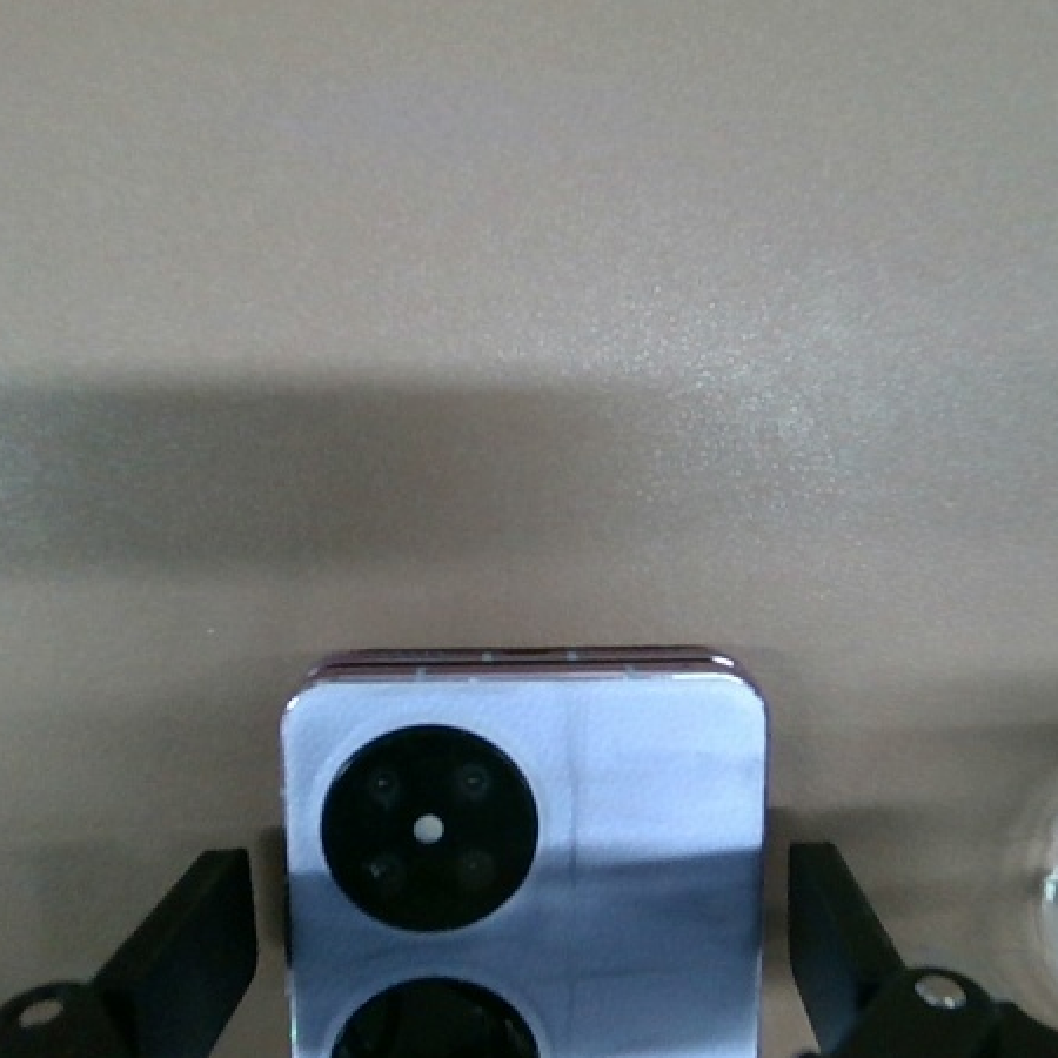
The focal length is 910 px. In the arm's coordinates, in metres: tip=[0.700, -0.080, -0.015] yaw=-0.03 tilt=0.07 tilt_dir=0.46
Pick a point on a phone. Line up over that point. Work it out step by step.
Phone: at (525, 831)
Spot straight below the gripper: (521, 861)
Offset right in the picture ~ 0.001 m
Offset up in the picture ~ 0.016 m
Picture right, in the arm's axes = (cos(yaw), sin(yaw)) = (cos(-0.03), sin(-0.03)) = (1.000, -0.030)
Picture up, in the arm's axes = (-sin(yaw), cos(yaw)) = (0.030, 1.000)
Move = offset right * picture right + offset up * picture up = 0.001 * (1.000, -0.030) + 0.016 * (0.030, 1.000) = (0.001, 0.016) m
New position = tip + move = (0.700, -0.080) + (0.001, 0.016) = (0.701, -0.064) m
Length of the move = sqrt(0.001**2 + 0.016**2) = 0.016 m
Lined up before moving (within 0.02 m)? 0.016 < 0.02, so yes
